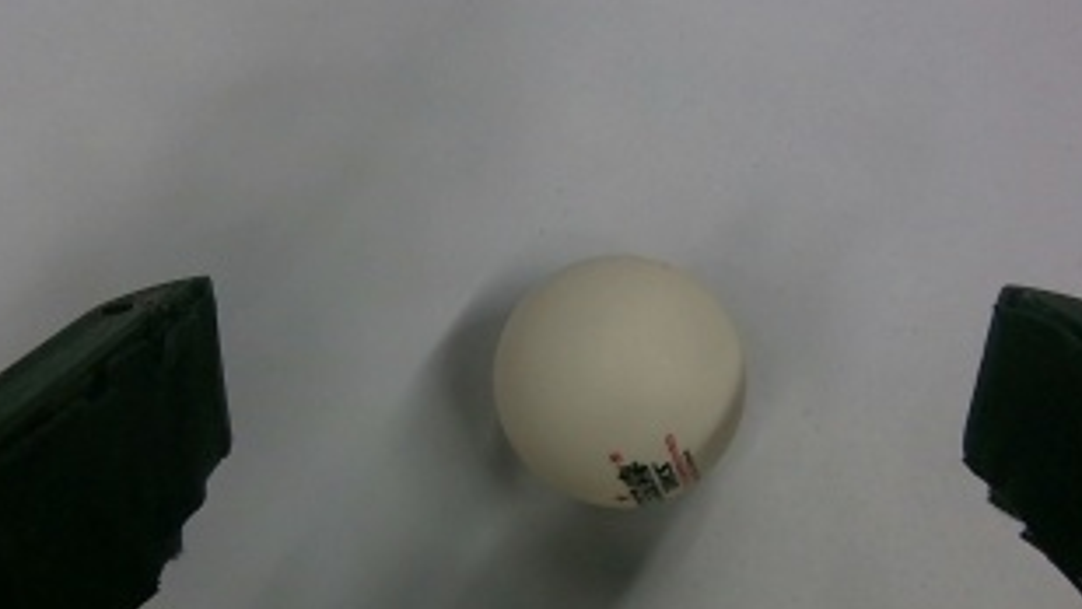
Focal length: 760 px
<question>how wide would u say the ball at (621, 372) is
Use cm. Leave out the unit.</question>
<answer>3.7</answer>
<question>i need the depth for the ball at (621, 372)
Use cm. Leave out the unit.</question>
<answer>10.6</answer>
